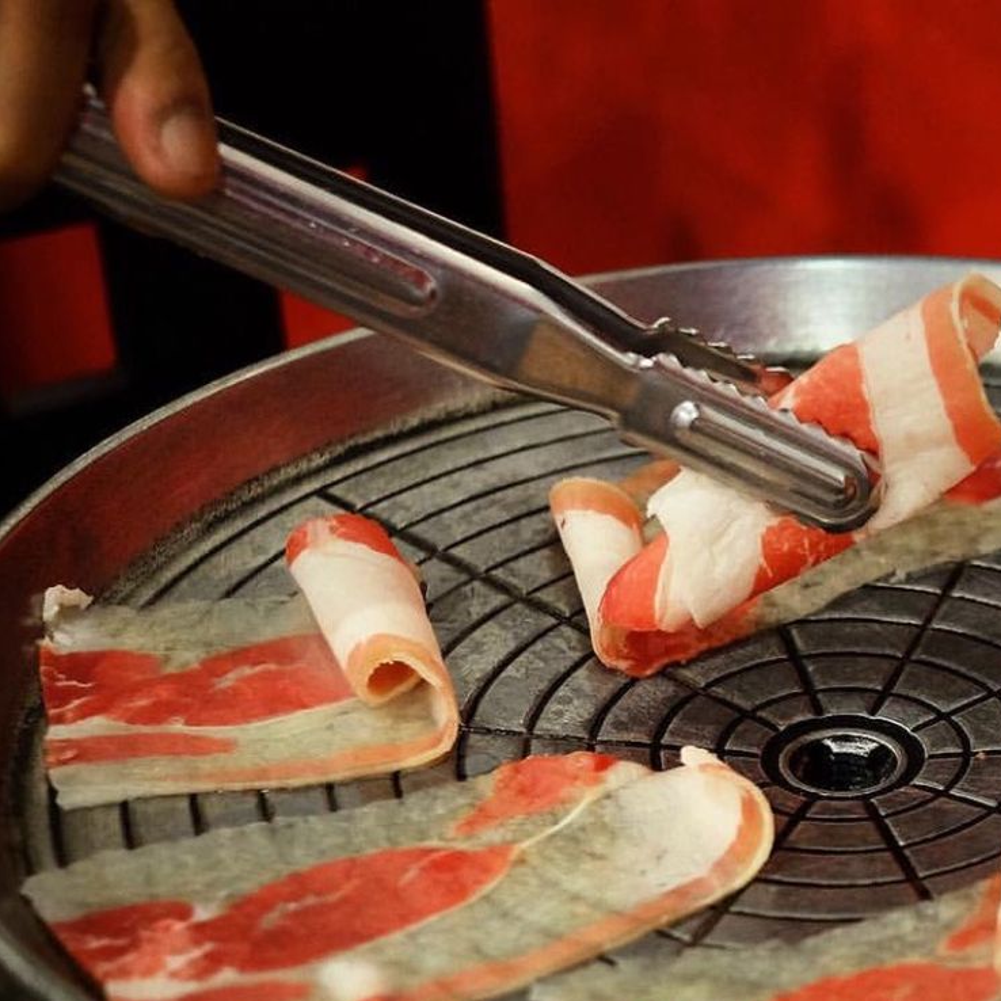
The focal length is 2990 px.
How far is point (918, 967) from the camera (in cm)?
48.7
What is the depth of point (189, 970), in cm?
49.0
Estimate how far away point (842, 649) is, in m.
0.586
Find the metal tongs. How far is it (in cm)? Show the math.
Location: (480, 312)
Endpoints: (79, 132), (870, 486)
Apparent size = √((870 - 79)² + (486 - 132)²) = 867 px
True size ≈ 14.7 cm
Distance from the camera = focal length × true size / apparent size = 2990 × 14.7 / 867 = 50.7 cm
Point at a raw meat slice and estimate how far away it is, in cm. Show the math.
Location: (403, 898)
Endpoints: (86, 965), (768, 821)
Apparent size = √((768 - 86)² + (965 - 821)²) = 697 px
True size ≈ 11.9 cm
Distance from the camera = focal length × true size / apparent size = 2990 × 11.9 / 697 = 51.0 cm
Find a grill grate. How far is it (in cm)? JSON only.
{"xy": [787, 710], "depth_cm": 56.7}
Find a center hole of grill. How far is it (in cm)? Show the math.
Location: (842, 757)
Endpoints: (762, 760), (921, 753)
Apparent size = √((921 - 762)² + (760 - 753)²) = 159 px
True size ≈ 2.9 cm
Distance from the camera = focal length × true size / apparent size = 2990 × 2.9 / 159 = 54.5 cm
